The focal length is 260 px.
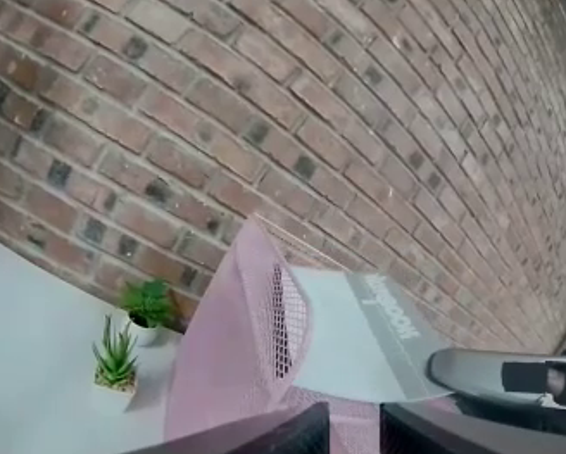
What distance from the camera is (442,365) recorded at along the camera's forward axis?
5.42 inches

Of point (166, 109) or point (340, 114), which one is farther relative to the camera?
point (340, 114)

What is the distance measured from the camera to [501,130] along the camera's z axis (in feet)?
1.897

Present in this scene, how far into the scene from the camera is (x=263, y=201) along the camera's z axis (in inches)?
19.38

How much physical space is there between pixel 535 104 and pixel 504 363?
974mm

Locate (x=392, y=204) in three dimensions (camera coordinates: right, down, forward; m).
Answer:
(0.241, -0.057, 0.554)

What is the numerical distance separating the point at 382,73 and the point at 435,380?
1.822ft

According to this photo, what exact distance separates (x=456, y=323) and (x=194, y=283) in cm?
81.1

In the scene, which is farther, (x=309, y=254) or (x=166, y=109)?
(x=309, y=254)

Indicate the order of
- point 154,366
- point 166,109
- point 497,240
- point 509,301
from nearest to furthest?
point 154,366, point 166,109, point 497,240, point 509,301

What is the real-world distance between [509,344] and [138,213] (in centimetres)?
153.1

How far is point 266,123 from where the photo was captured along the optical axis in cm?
46.5

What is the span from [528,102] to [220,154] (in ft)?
2.991

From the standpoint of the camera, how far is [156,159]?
0.437m

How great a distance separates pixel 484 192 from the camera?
0.611 metres

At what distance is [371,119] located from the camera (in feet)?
1.645

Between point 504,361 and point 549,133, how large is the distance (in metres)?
1.058

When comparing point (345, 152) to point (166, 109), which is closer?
point (166, 109)

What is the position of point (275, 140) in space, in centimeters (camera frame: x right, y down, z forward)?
(-1.7, -15.4, 47.4)

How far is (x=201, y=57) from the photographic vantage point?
0.417m

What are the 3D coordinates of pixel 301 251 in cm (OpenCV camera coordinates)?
(3.5, 4.8, 52.6)

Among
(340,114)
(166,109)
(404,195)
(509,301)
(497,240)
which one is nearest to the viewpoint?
(166,109)

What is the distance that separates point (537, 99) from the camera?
588 millimetres
